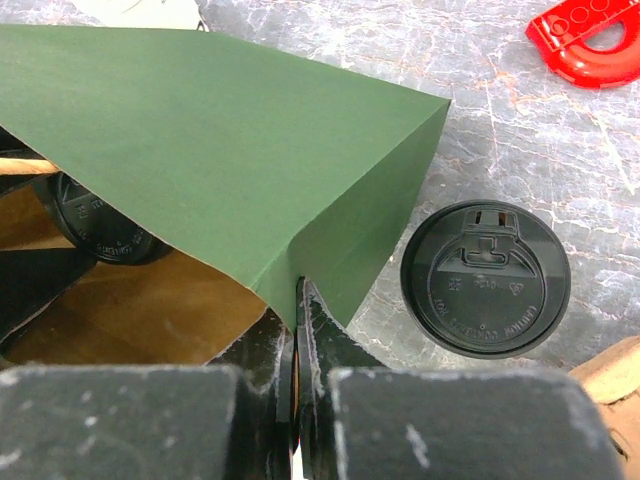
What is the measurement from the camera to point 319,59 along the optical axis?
0.406m

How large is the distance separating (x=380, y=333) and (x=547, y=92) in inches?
9.43

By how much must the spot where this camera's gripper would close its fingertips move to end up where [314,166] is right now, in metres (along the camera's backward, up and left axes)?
(-0.014, 0.045, -0.006)

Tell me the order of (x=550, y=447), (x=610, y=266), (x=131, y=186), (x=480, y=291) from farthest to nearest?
(x=610, y=266), (x=480, y=291), (x=131, y=186), (x=550, y=447)

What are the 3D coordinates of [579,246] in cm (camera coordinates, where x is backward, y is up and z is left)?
(-33.7, -0.5, -19.8)

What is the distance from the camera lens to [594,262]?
333 millimetres

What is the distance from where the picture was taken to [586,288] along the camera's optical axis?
0.332m

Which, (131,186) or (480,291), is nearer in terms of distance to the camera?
(131,186)

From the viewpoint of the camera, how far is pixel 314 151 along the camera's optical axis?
175 millimetres

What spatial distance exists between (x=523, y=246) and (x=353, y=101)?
4.74 inches

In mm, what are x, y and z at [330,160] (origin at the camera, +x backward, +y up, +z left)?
(-171, 31, -4)

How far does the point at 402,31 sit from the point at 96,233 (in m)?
0.318

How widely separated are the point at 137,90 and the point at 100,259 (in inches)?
3.67

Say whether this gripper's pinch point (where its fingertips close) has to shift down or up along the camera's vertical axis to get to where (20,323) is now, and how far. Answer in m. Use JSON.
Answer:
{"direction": "down", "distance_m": 0.019}

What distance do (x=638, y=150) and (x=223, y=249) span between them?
0.358 m

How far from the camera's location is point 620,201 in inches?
13.22

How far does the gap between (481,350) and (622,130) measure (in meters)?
0.233

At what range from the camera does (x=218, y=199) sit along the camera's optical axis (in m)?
0.130

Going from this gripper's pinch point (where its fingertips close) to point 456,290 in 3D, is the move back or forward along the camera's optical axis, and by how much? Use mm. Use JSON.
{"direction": "forward", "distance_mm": 89}

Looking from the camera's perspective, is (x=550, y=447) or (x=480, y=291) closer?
(x=550, y=447)

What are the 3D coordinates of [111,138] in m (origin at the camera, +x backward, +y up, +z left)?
(-0.141, 0.034, 0.070)

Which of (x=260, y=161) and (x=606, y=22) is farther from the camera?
(x=606, y=22)

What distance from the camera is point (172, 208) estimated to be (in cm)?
12.0

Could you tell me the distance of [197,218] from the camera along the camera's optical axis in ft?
0.394

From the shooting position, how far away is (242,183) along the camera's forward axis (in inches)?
5.54

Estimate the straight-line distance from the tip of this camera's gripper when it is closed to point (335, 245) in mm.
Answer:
27

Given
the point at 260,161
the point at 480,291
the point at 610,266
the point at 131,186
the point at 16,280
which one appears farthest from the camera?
the point at 610,266
